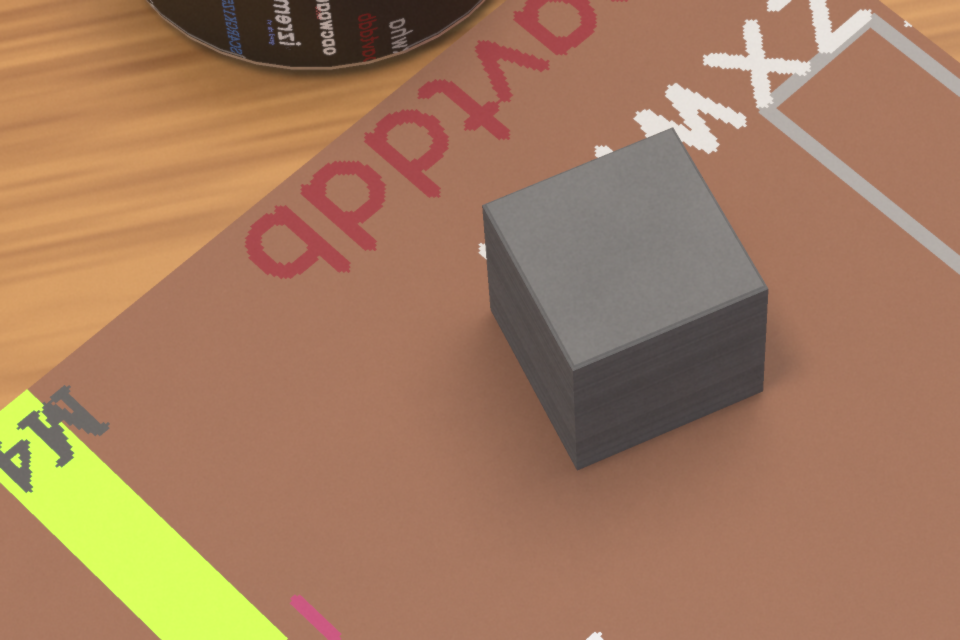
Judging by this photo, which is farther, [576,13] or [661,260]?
[576,13]

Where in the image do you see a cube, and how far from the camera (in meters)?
(626, 297), 0.620 meters

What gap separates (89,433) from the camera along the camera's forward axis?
654 mm

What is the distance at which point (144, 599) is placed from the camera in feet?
2.088

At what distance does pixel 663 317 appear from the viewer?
617 mm

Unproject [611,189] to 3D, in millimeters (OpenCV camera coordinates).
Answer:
(23, -23, 631)

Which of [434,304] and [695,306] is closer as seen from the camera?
[695,306]

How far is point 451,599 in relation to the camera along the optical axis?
2.079 ft

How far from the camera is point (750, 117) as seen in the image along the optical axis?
26.90 inches

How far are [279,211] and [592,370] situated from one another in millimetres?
89

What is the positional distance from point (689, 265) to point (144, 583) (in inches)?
4.48

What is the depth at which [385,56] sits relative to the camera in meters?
0.689

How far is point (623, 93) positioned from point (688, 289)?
0.256 feet

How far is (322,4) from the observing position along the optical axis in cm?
67.0

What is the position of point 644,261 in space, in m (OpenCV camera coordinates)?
(0.029, -0.010, 0.623)

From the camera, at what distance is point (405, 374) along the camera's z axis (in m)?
0.658

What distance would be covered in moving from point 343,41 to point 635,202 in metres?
0.081
